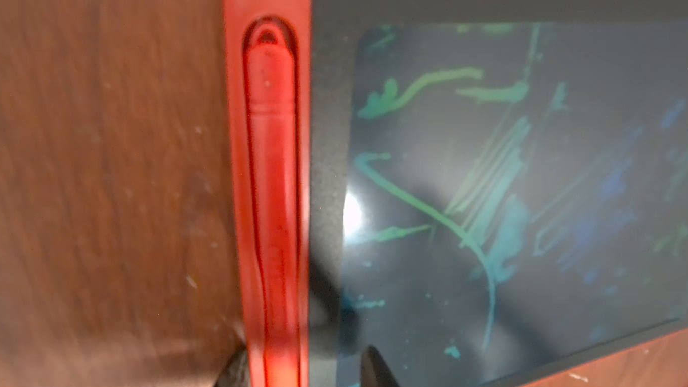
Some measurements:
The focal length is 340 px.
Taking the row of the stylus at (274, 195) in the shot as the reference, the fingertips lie below it.
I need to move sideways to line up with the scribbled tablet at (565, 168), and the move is 72 mm to the right.
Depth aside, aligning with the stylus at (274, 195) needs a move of 7 mm to the left and 51 mm up.
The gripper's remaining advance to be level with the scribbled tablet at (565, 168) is 22 mm.
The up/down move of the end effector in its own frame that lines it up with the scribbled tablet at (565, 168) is 44 mm up.
